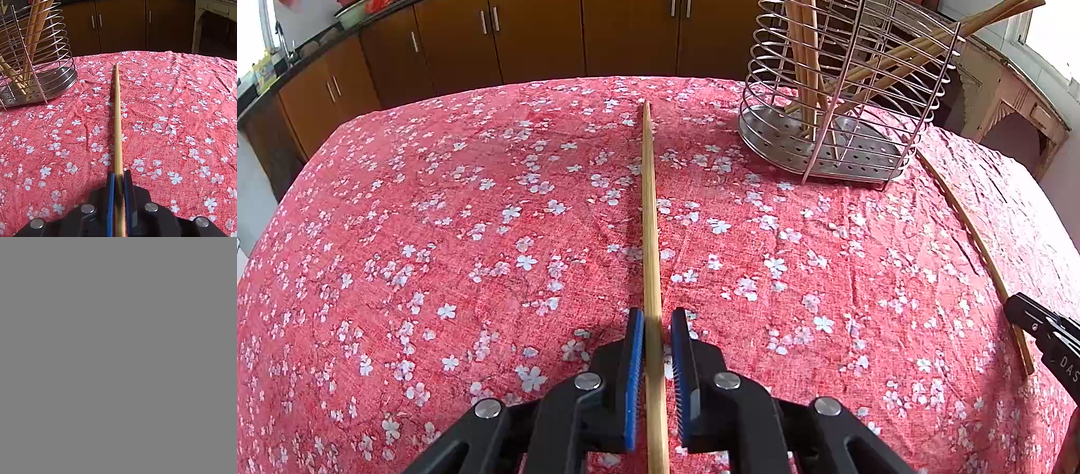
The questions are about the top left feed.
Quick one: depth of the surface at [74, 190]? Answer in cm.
11.8 centimeters
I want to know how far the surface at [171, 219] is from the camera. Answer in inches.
2.4 inches
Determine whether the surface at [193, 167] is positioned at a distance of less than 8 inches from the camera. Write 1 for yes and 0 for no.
1
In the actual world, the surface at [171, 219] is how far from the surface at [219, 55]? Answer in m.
1.092 meters
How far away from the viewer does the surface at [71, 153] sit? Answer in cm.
14.5 centimeters
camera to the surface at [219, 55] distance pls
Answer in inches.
33.3 inches
